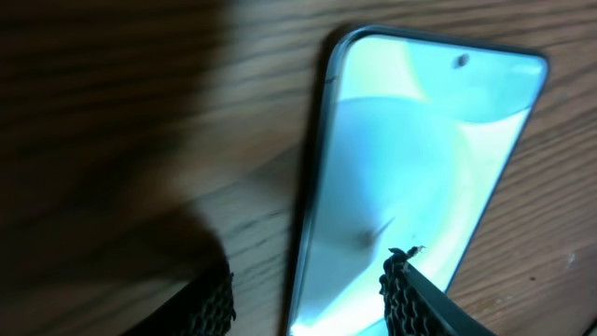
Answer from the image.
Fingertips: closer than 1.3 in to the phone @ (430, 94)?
No.

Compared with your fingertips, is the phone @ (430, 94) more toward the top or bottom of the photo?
Top.

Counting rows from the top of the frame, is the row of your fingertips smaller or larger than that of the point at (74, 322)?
Smaller.

